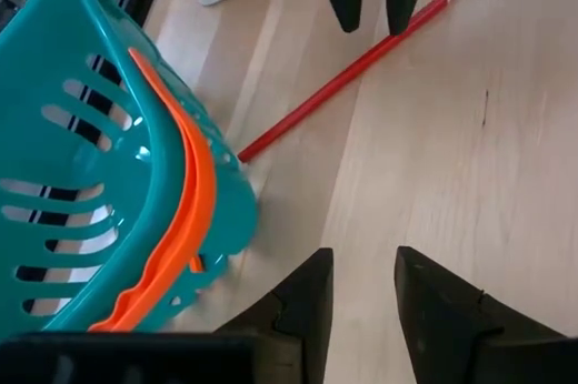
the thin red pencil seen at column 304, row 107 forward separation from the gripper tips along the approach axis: 14 centimeters
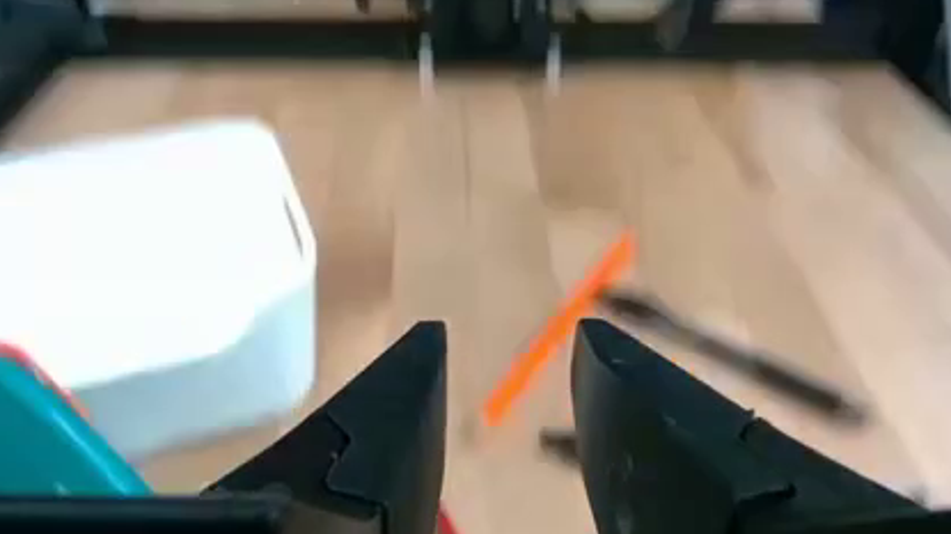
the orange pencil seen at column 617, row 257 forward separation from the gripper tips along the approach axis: 30 centimeters
